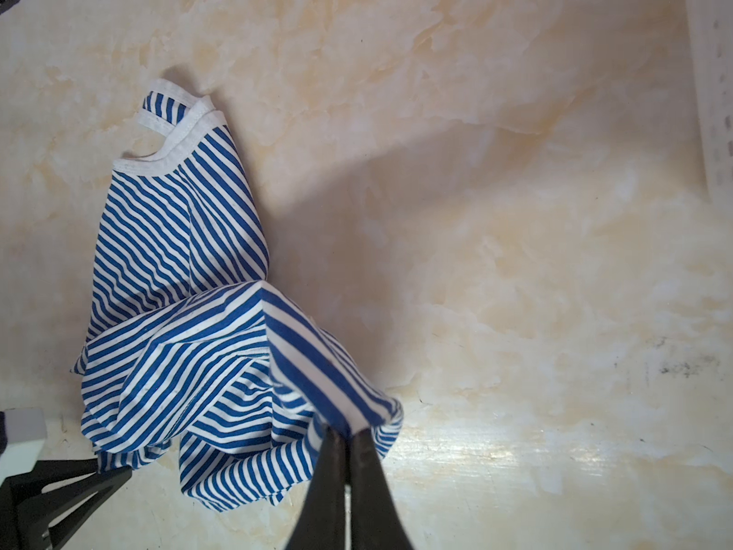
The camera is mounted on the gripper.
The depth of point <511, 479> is twenty-one centimetres.
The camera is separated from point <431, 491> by twenty-three centimetres.
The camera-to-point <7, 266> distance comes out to thirty-four centimetres.
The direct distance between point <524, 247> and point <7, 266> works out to fifty-five centimetres.
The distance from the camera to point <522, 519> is twenty-one centimetres.
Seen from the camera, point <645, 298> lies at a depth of nineteen centimetres.
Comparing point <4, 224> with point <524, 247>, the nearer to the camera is point <524, 247>.
